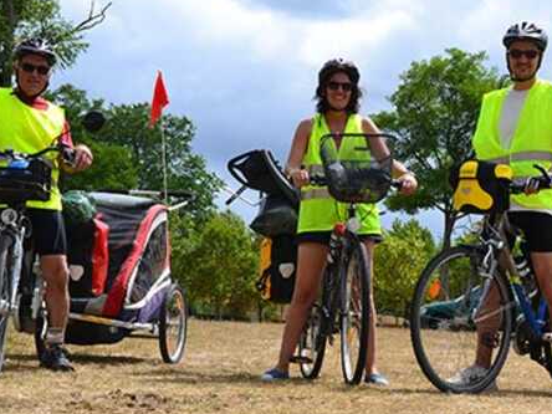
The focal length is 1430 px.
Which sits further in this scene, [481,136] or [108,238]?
[108,238]

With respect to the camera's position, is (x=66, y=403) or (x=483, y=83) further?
(x=483, y=83)

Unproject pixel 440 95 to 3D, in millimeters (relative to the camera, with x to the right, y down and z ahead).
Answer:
(6870, -4667, 59785)

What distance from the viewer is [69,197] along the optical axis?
9.71 meters

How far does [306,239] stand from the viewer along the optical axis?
28.2 ft

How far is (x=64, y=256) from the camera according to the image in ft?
28.2

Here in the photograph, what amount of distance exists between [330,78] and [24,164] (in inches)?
74.5

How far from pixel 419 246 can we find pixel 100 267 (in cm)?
5367

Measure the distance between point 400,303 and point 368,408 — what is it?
54.8 metres

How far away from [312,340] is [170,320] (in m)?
2.46

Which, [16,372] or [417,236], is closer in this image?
[16,372]

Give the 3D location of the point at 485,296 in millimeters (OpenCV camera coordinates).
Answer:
(1208, 516, 8284)

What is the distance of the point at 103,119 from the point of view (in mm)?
8371

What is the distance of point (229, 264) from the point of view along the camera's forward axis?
62320 millimetres

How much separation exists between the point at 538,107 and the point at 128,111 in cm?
6195

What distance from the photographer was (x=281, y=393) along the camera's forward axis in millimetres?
7728

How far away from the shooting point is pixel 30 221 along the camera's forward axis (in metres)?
8.47

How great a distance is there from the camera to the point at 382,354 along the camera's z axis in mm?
14536

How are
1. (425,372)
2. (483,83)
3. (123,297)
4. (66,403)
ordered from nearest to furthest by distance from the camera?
(66,403)
(425,372)
(123,297)
(483,83)

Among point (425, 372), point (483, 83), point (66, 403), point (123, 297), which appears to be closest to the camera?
point (66, 403)

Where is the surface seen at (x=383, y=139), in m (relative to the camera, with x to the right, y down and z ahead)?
(0.63, -0.40, 8.44)

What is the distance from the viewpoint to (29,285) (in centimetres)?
883

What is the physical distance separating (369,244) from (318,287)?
415 millimetres
